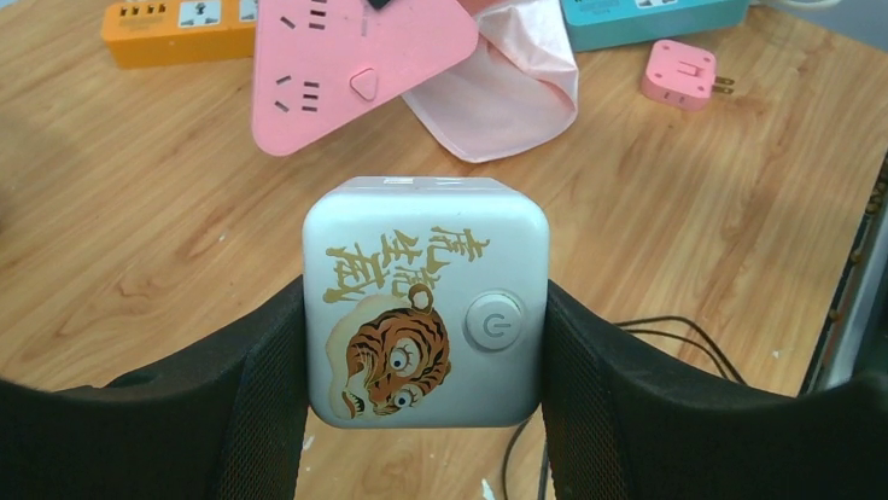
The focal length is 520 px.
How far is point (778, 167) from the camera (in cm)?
40.8
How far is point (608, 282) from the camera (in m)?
0.348
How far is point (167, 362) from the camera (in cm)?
8.1
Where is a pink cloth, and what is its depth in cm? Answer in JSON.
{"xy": [498, 104], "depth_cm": 42.9}
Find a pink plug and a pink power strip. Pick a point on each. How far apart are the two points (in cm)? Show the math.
Pink plug: at (679, 77), depth ≈ 43.7 cm
Pink power strip: at (345, 53), depth ≈ 27.1 cm
Difference across the image ≈ 25.6 cm
Depth difference = 43.7 - 27.1 = 16.6 cm
Distance = sqrt(difference across the image^2 + depth difference^2) = sqrt(25.6^2 + 16.6^2) = 30.5 cm
